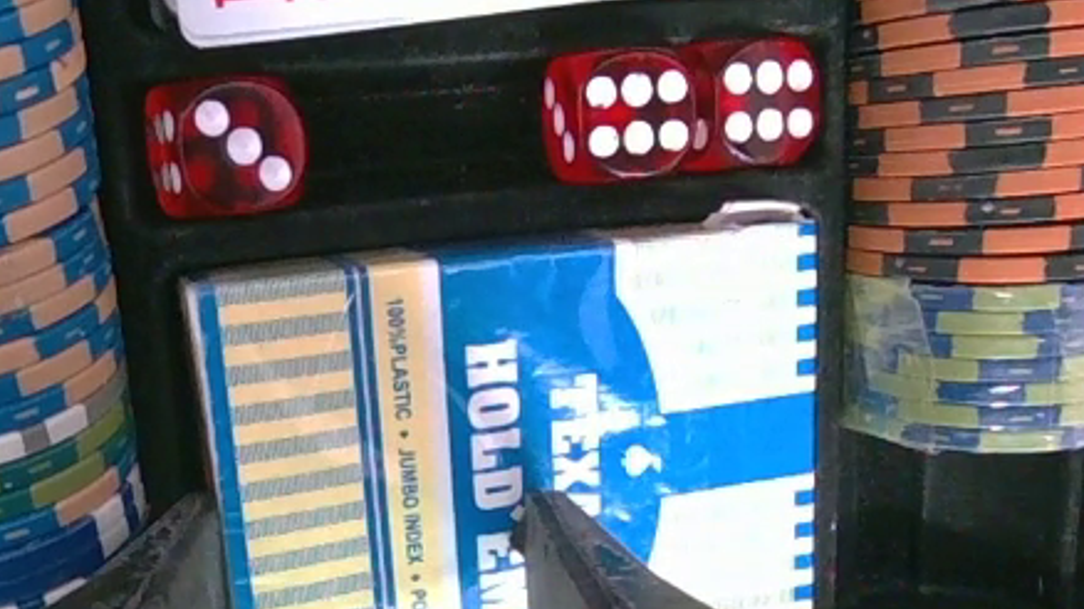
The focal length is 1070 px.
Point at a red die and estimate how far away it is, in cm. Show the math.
Pixel: (219, 122)
Edges: (150, 152), (306, 141)
Size in the image = √((306 − 150)² + (152 − 141)²) = 156 px
Physical size ≈ 2.0 cm
Distance from the camera = focal length × physical size ÷ size in the image = 1070 × 2.0 ÷ 156 = 13.7 cm
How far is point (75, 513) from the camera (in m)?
0.13
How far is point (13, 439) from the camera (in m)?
0.12
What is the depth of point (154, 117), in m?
0.14
